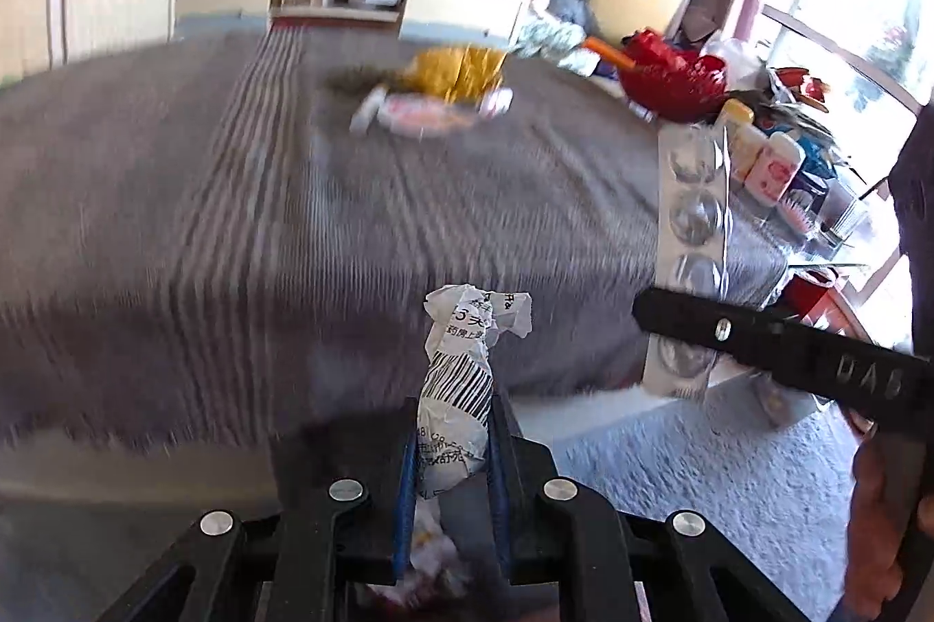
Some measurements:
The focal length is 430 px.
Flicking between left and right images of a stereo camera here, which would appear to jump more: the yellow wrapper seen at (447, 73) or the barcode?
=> The barcode.
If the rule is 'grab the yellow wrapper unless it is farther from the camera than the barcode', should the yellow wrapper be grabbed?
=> No.
